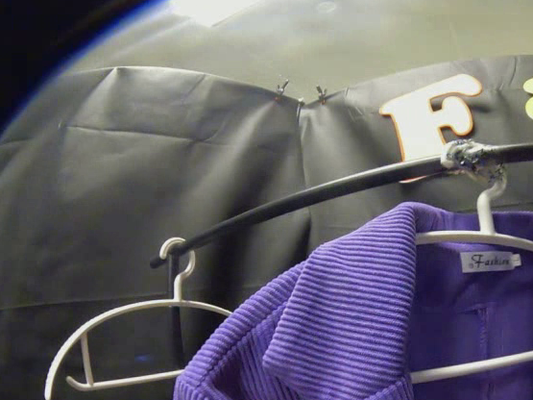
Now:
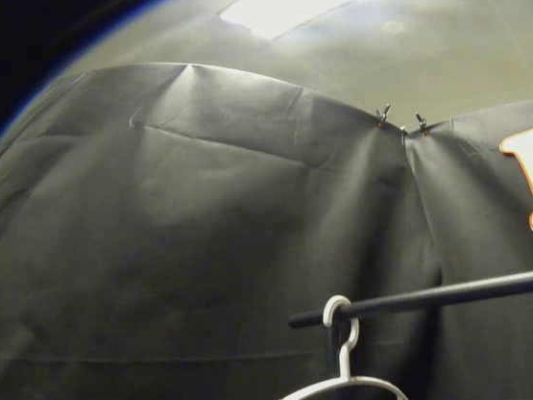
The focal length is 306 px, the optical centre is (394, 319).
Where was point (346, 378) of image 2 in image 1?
[177, 300]
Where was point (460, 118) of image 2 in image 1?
[355, 87]
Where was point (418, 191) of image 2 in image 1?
[301, 153]
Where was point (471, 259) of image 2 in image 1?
[340, 208]
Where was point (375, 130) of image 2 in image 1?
[270, 104]
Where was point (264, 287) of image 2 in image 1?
[141, 242]
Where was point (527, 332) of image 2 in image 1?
hidden
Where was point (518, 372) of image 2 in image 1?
hidden
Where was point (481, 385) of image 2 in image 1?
hidden
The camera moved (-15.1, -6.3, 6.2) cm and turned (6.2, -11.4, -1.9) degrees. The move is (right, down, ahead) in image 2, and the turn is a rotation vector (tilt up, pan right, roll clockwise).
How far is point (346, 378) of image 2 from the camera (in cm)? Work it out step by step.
In image 1: (177, 300)
Lens distortion: too large to triangulate
Depth by eye ≈ 28.5 cm
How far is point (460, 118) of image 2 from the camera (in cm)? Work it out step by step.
In image 1: (355, 87)
Lens distortion: too large to triangulate
Depth by eye ≈ 72.3 cm
